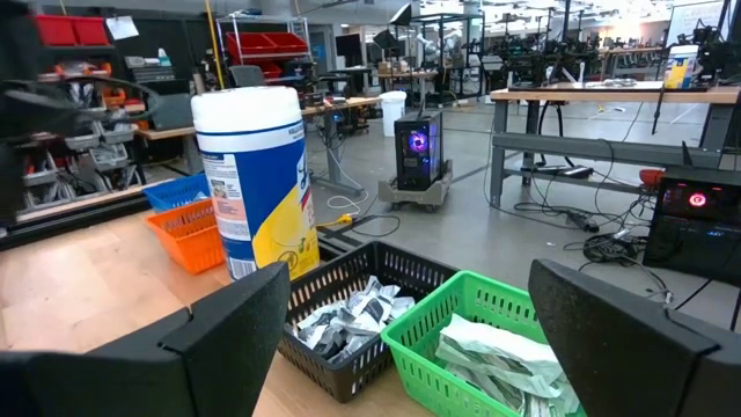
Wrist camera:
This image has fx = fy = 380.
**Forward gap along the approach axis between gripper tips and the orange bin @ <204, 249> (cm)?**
31.0

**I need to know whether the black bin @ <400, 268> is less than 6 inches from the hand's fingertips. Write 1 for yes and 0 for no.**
0

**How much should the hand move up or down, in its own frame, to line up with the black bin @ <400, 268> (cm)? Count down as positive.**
13.4

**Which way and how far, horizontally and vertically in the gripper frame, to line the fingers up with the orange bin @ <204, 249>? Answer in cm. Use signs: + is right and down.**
[-21.7, 14.8]

